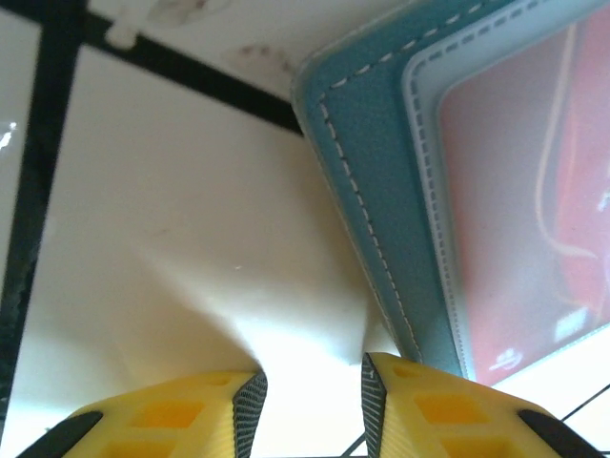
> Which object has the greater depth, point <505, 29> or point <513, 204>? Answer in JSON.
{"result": "point <513, 204>"}
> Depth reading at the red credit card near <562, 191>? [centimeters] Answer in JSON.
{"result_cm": 8.0}
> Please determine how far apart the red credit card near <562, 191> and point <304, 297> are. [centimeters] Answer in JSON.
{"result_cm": 6.0}
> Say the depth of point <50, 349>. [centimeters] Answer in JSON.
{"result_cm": 6.9}
